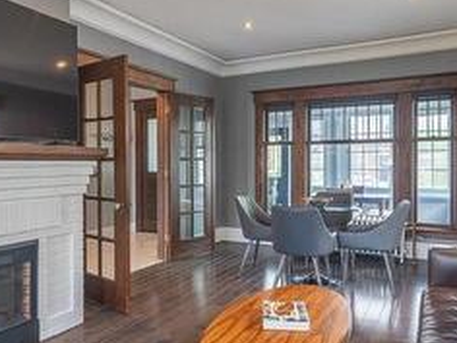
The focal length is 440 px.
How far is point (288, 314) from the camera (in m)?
2.213
